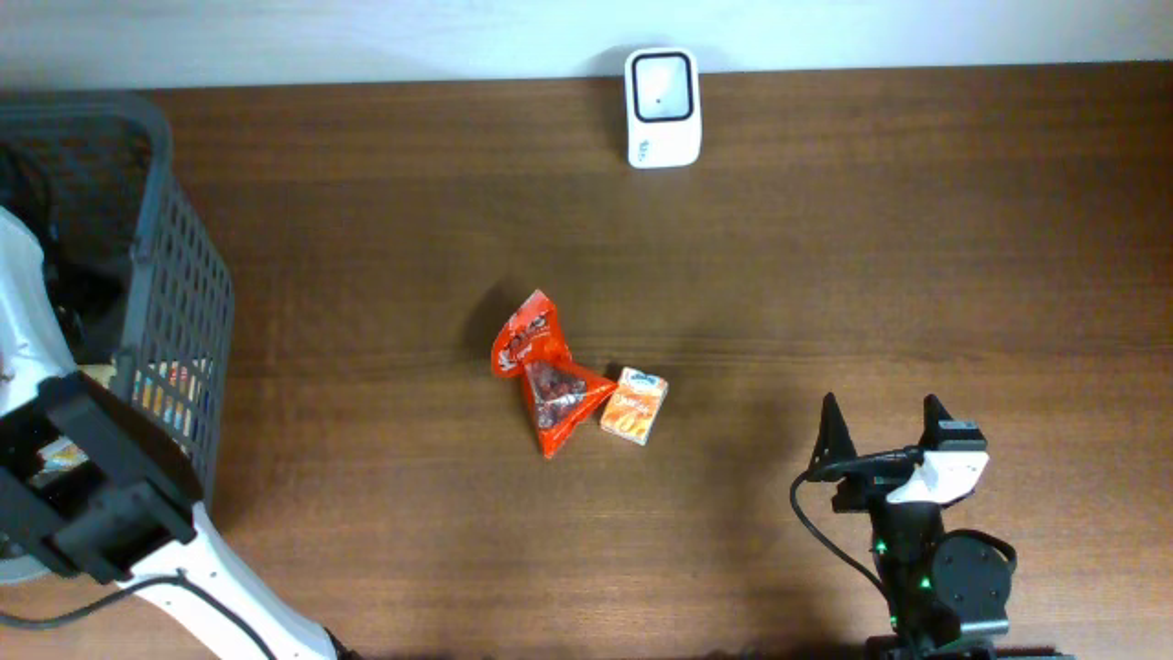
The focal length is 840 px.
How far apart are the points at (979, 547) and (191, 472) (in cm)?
56.3
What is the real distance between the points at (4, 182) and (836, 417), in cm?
67.9
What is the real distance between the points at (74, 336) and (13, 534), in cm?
31.4
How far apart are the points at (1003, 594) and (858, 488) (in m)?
0.136
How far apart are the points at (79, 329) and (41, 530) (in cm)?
30.9
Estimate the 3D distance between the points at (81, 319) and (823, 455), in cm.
68.3
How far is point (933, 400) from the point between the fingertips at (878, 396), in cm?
4.9
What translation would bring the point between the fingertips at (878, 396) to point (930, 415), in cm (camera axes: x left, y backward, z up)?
-4.8, -0.1, -1.7
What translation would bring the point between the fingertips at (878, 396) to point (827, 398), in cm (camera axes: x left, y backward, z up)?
5.0, 1.0, -0.1
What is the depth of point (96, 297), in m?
0.769
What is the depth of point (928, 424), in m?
0.774
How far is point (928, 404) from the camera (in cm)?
77.4
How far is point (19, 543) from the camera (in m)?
0.504
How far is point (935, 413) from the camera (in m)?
0.762
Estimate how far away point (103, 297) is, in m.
0.778
